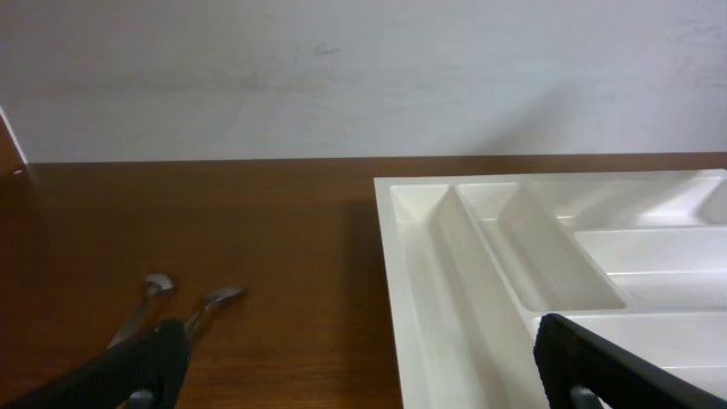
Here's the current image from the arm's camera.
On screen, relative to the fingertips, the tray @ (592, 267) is higher.
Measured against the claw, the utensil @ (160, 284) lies left.
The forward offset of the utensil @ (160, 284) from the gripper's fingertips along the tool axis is 21.1 cm.
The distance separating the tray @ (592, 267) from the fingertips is 28.4 cm.
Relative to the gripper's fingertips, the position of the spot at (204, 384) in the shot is lower.
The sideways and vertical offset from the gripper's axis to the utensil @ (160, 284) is 19.5 cm left and 15.0 cm down.
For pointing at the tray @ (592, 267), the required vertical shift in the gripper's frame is down.
